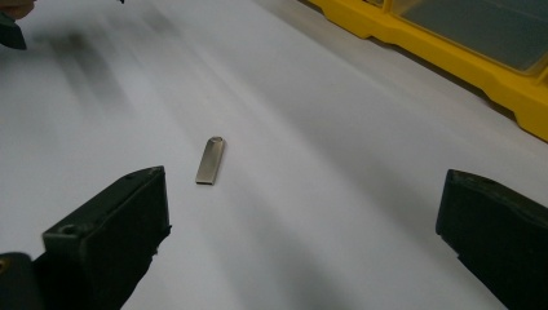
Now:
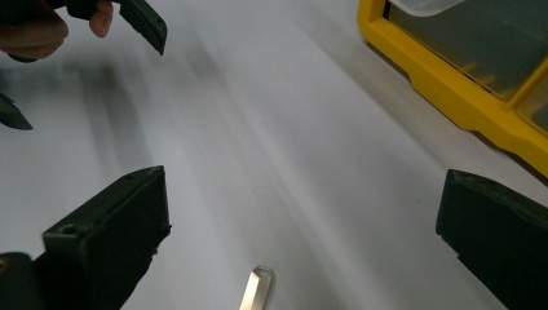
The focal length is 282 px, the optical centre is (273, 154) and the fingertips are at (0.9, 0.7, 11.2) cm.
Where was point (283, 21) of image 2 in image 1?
out of view
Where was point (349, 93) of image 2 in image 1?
[279, 28]
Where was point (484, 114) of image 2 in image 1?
[370, 19]
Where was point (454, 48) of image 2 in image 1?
out of view
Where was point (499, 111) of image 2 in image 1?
[380, 15]
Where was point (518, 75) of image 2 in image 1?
out of view
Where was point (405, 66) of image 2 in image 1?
[317, 1]
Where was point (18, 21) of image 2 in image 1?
out of view
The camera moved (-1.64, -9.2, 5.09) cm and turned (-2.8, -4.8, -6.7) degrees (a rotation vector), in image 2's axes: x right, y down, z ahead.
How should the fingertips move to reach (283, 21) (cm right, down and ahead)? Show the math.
Match in image 1: out of view, so can't triangulate
Depth ≈ 29.8 cm
Right of the camera ≈ 1.1 cm
Down from the camera ≈ -14.2 cm
Offset = (right, down, depth) − fingertips = (1.1, -14.2, 29.8) − (0.9, 0.7, 11.2) = (0.2, -14.9, 18.6) cm
If I closed now, would that point be between the fingertips? no
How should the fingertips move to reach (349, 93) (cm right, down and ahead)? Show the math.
Match in image 1: (279, 28)
Lens distortion: small
Without the rotation = (279, 28) rotated by (2.8, 4.8, 6.7) degrees = (319, 13)
Parallax in y = 13 − 93 = -80 px
Pixels from centre = 13 − 154 = -141 px
Depth = (focal length × move down − pixels from centre × move ahead) / parallax = (282 × (-9.2) − (-141) × 5.09) / (-80) = (-2594.4 − (-717.69)) / (-80) = -1876.71 / (-80) = 23.5 cm
Right of the camera = (x − centre x) × depth / focal length = (349 − 273) × 23.5 / 282 = 6.3 cm
Down from the camera = (y − centre y) × depth / focal length = (93 − 154) × 23.5 / 282 = -5.1 cm
Offset = (right, down, depth) − fingertips = (6.3, -5.1, 23.5) − (0.9, 0.7, 11.2) = (5.4, -5.8, 12.3) cm
If I closed now, would that point be between the fingertips? no
